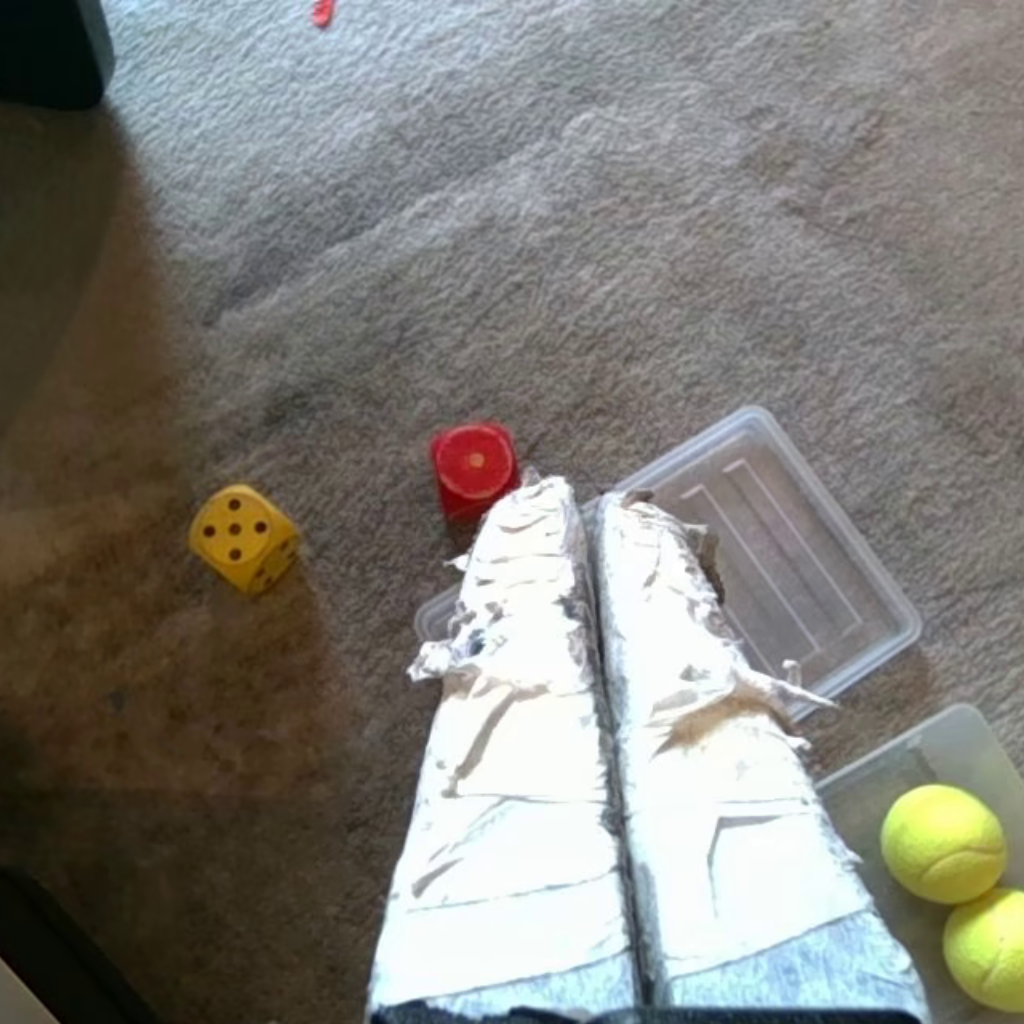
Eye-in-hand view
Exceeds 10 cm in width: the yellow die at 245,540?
no
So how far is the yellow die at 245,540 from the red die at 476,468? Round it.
It's about 14 cm.
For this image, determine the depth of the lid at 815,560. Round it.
Its depth is about 66 cm.
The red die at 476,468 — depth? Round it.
About 63 cm.
